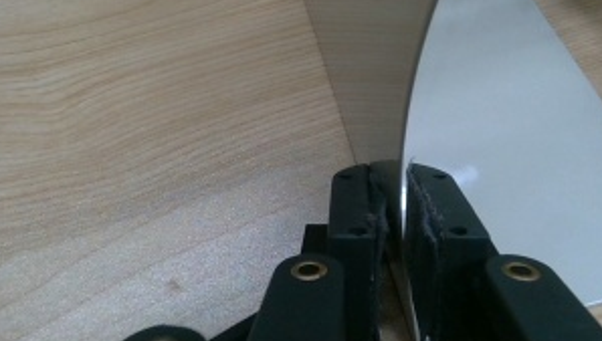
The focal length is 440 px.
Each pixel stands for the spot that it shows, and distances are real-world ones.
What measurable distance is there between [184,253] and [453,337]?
67mm

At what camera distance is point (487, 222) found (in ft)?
0.322

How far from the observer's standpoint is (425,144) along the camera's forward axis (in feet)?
0.391

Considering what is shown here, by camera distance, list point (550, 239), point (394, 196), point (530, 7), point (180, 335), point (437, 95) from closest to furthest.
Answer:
point (180, 335) → point (394, 196) → point (550, 239) → point (437, 95) → point (530, 7)

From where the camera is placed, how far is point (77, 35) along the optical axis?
153 mm

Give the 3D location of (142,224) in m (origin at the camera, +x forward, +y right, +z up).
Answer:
(0.115, -0.040, -0.014)

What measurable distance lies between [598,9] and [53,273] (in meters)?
0.202

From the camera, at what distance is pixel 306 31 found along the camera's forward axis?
153 millimetres

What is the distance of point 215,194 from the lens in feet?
0.392

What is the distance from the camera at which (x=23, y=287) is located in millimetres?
107

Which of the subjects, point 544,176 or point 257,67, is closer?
point 544,176

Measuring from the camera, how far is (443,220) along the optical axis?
7.3cm

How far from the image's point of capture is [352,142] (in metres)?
0.123

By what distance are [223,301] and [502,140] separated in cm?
9.1

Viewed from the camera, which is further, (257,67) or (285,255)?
(257,67)

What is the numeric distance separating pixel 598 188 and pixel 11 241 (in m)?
0.156

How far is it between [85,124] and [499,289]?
11.9 cm

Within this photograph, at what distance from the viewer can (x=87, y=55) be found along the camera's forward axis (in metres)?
0.148

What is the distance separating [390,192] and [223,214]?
48 millimetres

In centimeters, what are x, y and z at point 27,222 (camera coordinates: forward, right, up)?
(11.6, -6.8, -1.3)

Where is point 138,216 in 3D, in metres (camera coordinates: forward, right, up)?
(0.116, -0.041, -0.012)

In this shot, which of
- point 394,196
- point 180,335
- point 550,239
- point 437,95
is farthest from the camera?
point 437,95

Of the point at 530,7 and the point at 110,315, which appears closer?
the point at 110,315
